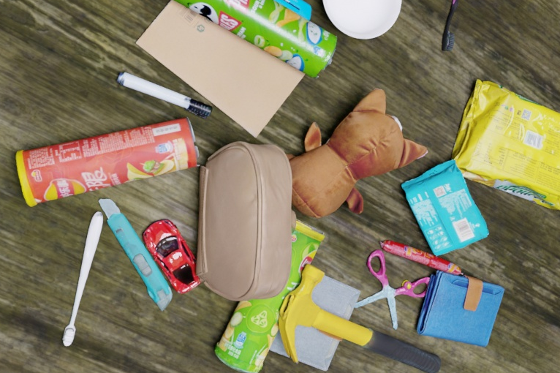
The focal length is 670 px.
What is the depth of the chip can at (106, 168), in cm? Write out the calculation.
Edges: (18, 178), (194, 137)
True size parallel to the image plane ≈ 23.4 cm
Apparent size = √((194 - 18)² + (178 - 137)²) = 181 px
Depth = focal length × true size / apparent size = 670 × 23.4 / 181 = 86.6 cm
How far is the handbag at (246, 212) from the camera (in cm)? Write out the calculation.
Edges: (245, 141), (240, 301)
True size parallel to the image plane ≈ 21.1 cm
Apparent size = √((245 - 240)² + (301 - 141)²) = 160 px
Depth = focal length × true size / apparent size = 670 × 21.1 / 160 = 88.4 cm
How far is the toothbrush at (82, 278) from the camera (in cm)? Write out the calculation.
Edges: (99, 212), (65, 346)
True size parallel to the image plane ≈ 18.3 cm
Apparent size = √((99 - 65)² + (346 - 212)²) = 138 px
Depth = focal length × true size / apparent size = 670 × 18.3 / 138 = 88.8 cm
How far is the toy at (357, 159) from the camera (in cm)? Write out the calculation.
Edges: (292, 204), (399, 122)
True size parallel to the image plane ≈ 19.2 cm
Apparent size = √((399 - 292)² + (204 - 122)²) = 135 px
Depth = focal length × true size / apparent size = 670 × 19.2 / 135 = 95.3 cm
